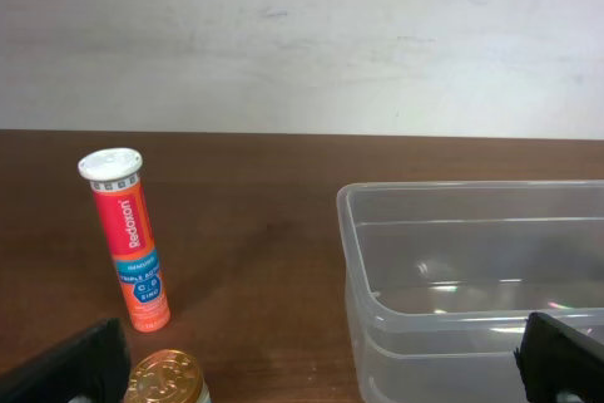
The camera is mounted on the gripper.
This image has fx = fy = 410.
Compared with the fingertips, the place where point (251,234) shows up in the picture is higher.
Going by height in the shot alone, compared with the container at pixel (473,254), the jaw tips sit lower.
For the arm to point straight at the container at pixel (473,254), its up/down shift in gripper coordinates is 12.3cm down.
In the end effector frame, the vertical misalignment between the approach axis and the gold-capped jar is 11.0cm down.
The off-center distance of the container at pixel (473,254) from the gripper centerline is 12.1cm to the right.
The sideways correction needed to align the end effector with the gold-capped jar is 8.2cm to the left.
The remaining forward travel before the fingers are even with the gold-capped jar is 7.0cm.
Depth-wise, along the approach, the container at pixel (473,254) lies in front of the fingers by 21.3cm.
